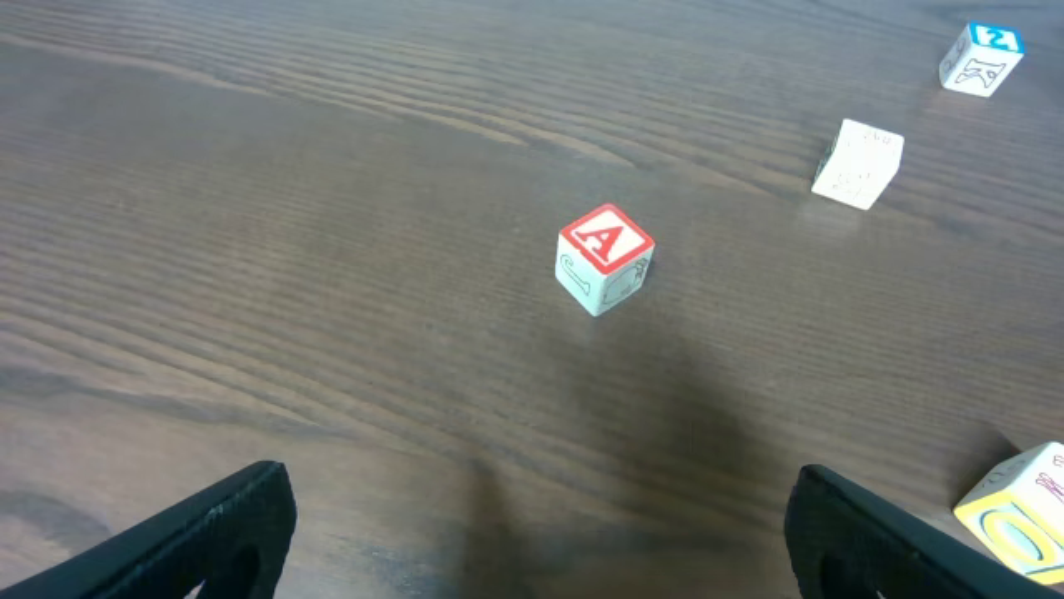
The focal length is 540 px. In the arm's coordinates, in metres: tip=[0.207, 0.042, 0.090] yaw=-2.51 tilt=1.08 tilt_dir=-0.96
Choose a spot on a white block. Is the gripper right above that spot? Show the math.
White block: pixel (976, 65)
Spot straight below the gripper: (520, 584)
Gap right in the image ≈ 0.278 m
Gap up in the image ≈ 0.287 m
Image right, in the arm's axes = (cos(yaw), sin(yaw)) = (cos(-2.51), sin(-2.51)) = (-0.807, -0.590)
Image up, in the arm's axes = (-sin(yaw), cos(yaw)) = (0.590, -0.807)
Move = gap right × image right + gap up × image up = 0.278 × (-0.807, -0.590) + 0.287 × (0.590, -0.807) = (-0.055, -0.396) m
New position = tip + move = (0.207, 0.042) + (-0.055, -0.396) = (0.152, -0.354) m
Distance to move = √((-0.055)² + (-0.396)²) = 0.400 m
Lined up (within 0.02 m)? 0.400 ≥ 0.02, so no
